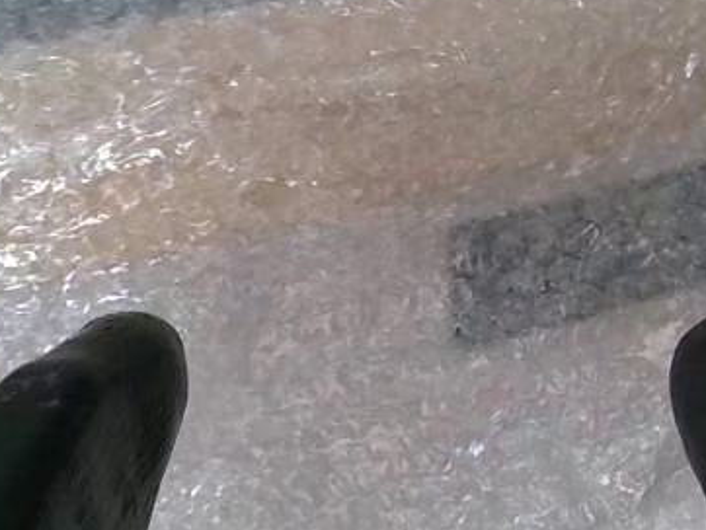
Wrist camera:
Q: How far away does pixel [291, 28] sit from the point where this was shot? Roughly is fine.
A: 20 cm
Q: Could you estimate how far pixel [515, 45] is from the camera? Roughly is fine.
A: 22 cm
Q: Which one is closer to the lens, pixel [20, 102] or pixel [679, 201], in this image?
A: Pixel [20, 102]
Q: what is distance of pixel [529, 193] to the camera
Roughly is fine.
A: 24 cm
